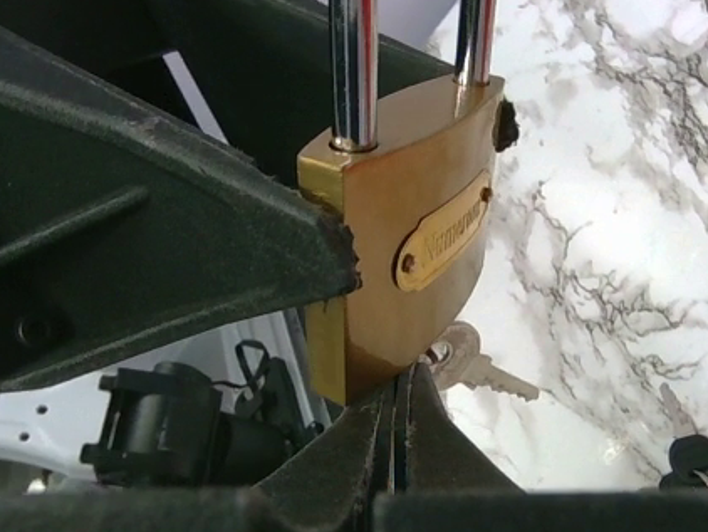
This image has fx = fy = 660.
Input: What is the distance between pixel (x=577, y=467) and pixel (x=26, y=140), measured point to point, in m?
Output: 0.304 meters.
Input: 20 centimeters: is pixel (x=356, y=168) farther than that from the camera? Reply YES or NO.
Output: NO.
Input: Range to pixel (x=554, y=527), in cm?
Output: 3.1 centimeters.
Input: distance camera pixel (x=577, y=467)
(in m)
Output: 0.331 meters.
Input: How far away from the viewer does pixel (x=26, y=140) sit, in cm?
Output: 11.3 centimeters.
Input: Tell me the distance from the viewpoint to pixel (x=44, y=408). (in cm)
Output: 42.9 centimeters.
